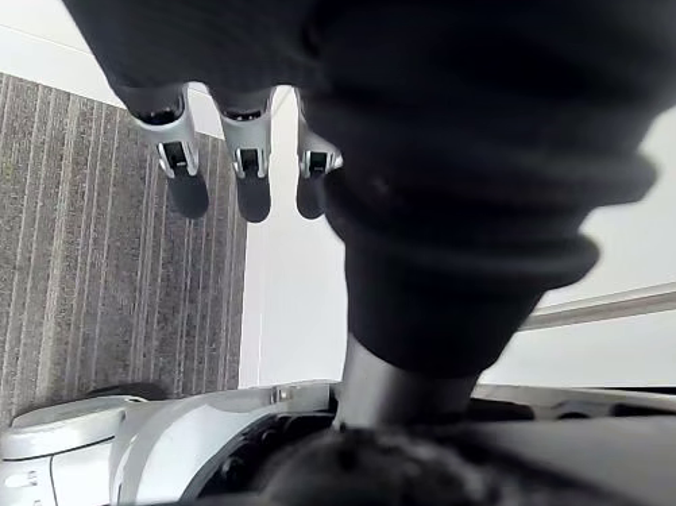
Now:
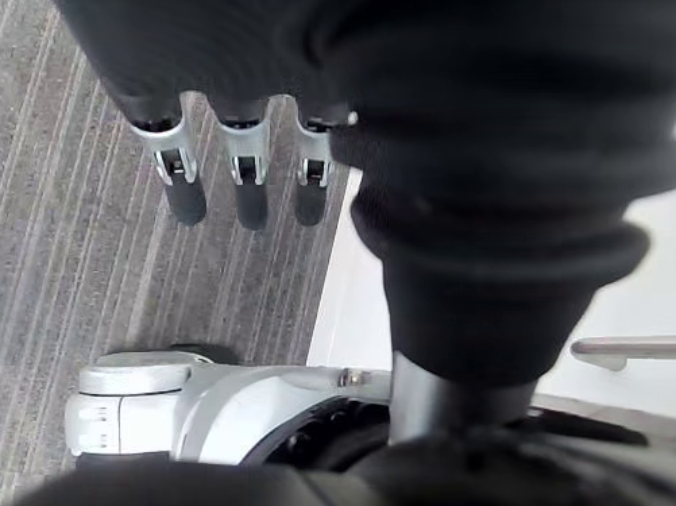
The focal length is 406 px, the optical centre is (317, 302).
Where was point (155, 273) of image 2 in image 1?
[59, 318]
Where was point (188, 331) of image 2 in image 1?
[105, 374]
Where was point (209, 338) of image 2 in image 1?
[131, 377]
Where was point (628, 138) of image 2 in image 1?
on the gripper
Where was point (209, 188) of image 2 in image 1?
[109, 220]
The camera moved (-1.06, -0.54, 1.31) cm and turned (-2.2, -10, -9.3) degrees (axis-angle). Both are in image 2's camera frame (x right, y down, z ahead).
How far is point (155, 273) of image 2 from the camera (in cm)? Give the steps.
Match in image 1: (59, 318)
Lens distortion: small
With the camera's turn undone = (59, 318) rotated by (2.2, 10, 9.3) degrees = (151, 269)
Shift in x = 151 - 155 = -4 px, too small to triangulate
Depth ~ 53.0 cm
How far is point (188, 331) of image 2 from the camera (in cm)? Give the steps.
Match in image 1: (105, 374)
Lens distortion: small
With the camera's turn undone = (105, 374) rotated by (2.2, 10, 9.3) degrees = (182, 326)
Shift in x = 182 - 188 = -6 px, too small to triangulate
Depth ~ 53.8 cm
